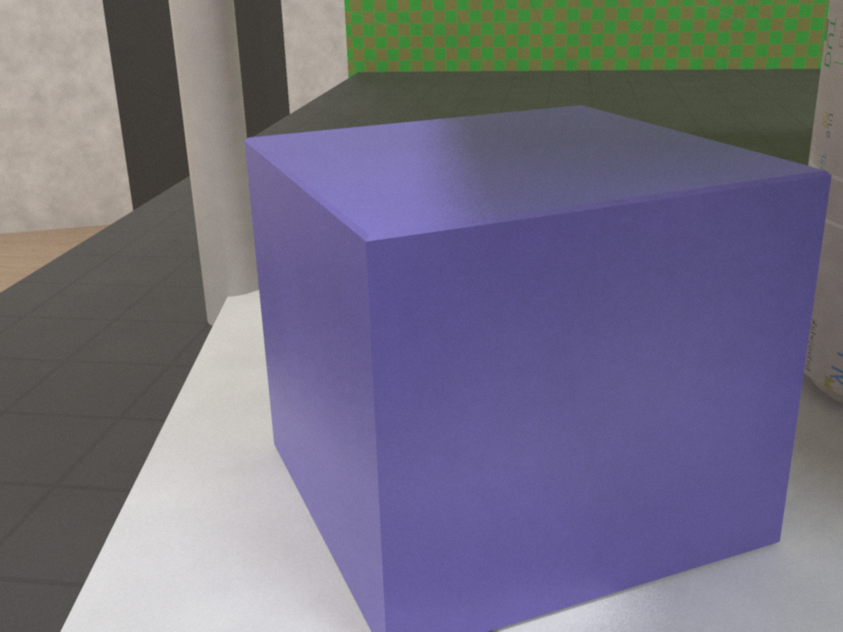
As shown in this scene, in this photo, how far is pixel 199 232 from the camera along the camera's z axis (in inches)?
13.44

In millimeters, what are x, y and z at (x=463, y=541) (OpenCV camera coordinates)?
(7, 40, 164)

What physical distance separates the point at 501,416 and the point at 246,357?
0.504ft

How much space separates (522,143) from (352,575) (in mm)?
95

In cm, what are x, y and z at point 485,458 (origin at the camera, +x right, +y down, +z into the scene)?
(1.1, 2.5, 16.0)

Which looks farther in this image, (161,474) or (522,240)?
(161,474)

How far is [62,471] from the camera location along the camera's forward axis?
258mm

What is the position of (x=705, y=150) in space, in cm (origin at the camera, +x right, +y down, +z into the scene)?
(5.7, -3.3, 18.6)

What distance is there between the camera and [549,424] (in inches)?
6.39

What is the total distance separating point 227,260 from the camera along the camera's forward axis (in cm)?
34.2

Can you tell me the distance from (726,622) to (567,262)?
0.257 ft

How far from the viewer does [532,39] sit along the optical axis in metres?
1.014

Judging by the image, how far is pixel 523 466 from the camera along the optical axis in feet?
0.536

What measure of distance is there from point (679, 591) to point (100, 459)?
16.4 centimetres

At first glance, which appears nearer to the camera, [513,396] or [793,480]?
[513,396]

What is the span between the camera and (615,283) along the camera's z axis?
15.7cm

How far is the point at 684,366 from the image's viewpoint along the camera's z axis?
0.556 ft

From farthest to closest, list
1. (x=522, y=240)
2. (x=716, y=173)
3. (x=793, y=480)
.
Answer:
(x=793, y=480) > (x=716, y=173) > (x=522, y=240)

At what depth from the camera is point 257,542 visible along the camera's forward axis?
203 millimetres

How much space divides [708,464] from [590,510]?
0.087 feet

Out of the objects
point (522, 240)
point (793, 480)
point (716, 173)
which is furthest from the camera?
point (793, 480)

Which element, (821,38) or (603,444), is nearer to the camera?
(603,444)
